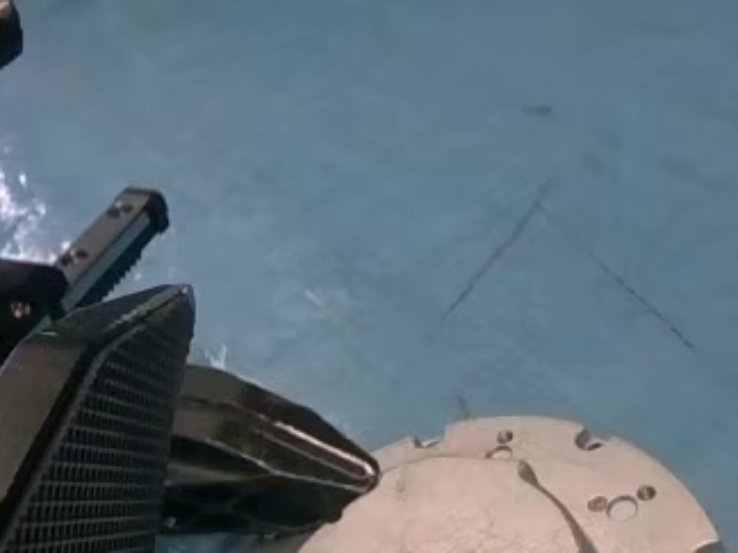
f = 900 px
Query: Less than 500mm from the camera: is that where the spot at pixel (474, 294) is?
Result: Yes.
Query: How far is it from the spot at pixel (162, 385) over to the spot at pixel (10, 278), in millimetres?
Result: 103mm.
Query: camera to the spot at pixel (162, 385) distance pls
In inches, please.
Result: 3.8in.
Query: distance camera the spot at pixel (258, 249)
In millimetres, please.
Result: 311mm.
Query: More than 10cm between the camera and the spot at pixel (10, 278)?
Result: Yes.
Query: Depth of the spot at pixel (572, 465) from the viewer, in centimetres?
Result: 16.2cm.
